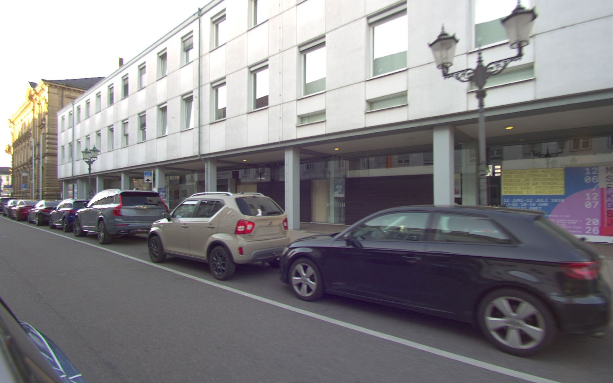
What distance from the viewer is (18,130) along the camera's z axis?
63.6 m

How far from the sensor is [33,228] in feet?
54.1

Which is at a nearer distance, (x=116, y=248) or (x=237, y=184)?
(x=116, y=248)

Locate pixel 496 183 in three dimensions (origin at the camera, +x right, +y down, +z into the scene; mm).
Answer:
(11679, -398, 19079)

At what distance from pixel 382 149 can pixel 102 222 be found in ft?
35.7

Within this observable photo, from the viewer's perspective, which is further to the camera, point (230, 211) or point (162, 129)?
point (162, 129)

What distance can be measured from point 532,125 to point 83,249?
45.0 feet

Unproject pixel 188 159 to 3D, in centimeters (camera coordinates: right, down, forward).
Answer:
(-668, -176, 1873)

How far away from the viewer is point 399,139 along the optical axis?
1179 cm

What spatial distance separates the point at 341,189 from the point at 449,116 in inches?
274

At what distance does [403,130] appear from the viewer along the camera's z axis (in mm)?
10402

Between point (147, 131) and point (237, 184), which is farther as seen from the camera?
point (147, 131)

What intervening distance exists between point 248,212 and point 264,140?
28.1 ft

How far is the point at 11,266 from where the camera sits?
22.5 feet

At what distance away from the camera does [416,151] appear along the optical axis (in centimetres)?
1426

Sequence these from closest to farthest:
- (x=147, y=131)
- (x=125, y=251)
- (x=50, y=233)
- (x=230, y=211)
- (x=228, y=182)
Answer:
(x=230, y=211)
(x=125, y=251)
(x=50, y=233)
(x=228, y=182)
(x=147, y=131)

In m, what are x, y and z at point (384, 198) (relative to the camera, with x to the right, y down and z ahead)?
(3.55, 0.33, 13.60)

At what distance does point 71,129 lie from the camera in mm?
35293

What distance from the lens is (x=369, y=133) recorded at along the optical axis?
10883 mm

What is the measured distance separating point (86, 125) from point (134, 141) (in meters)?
12.1

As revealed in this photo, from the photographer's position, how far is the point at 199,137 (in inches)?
691

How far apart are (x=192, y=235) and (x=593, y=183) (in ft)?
36.4

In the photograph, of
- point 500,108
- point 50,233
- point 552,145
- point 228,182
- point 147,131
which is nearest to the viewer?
point 500,108
